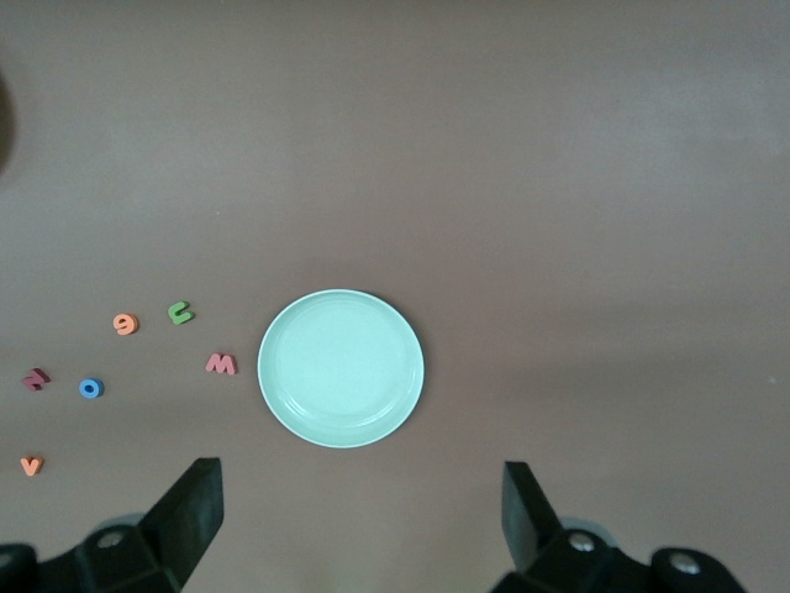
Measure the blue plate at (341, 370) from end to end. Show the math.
True span: about 19.7 cm
Endpoints: (258, 368), (422, 368)
Span in the image = 422 - 258 = 164 px
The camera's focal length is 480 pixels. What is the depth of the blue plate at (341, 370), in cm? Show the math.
Distance from the camera = focal length * true span / span in the image = 480 * 19.7 / 164 = 57.7 cm
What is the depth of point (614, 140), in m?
0.54
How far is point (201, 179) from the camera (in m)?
0.56
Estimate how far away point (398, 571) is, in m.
0.64
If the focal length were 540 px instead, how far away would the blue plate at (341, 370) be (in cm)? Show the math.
Distance from the camera = focal length * true span / span in the image = 540 * 19.7 / 164 = 64.9 cm
